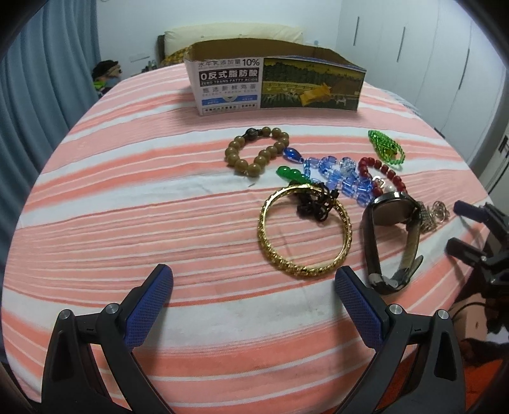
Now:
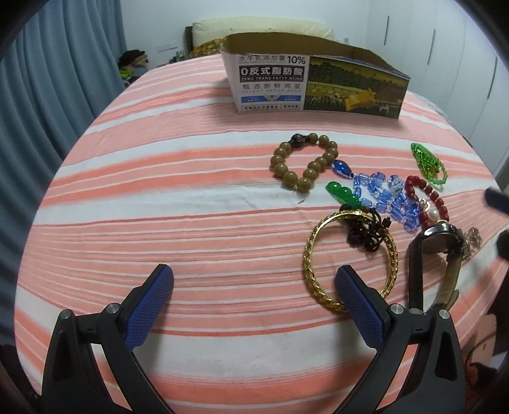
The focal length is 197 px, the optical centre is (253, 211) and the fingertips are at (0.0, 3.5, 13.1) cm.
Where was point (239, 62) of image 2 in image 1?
[198, 68]
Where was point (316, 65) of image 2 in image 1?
[270, 65]
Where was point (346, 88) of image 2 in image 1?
[301, 85]
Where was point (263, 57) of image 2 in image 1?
[220, 62]
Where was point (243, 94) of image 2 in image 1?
[203, 97]
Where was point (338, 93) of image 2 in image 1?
[293, 89]
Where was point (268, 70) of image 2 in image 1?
[225, 73]
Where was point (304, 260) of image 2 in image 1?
[258, 232]
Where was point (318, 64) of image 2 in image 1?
[272, 65]
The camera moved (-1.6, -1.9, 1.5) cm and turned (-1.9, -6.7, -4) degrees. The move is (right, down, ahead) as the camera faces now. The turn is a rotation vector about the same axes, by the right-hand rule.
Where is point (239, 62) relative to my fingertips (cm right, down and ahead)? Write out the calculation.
Same point in image 1: (198, 68)
Lens distortion: too large to triangulate
Estimated depth ≈ 16.9 cm
Right of the camera ≈ -1.5 cm
Down from the camera ≈ -16.2 cm
From the fingertips = (right, down, depth) - fingertips = (-1.5, -16.2, 16.9) - (0.0, 3.5, 13.1) = (-1.5, -19.7, 3.8) cm
Would the fingertips close on that exact spot? no
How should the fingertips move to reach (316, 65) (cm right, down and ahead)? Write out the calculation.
Same point in image 1: (270, 65)
Lens distortion: too large to triangulate
Estimated depth ≈ 17.5 cm
Right of the camera ≈ 7.4 cm
Down from the camera ≈ -17.1 cm
From the fingertips = (right, down, depth) - fingertips = (7.4, -17.1, 17.5) - (0.0, 3.5, 13.1) = (7.4, -20.6, 4.4) cm
Would the fingertips close on that exact spot? no
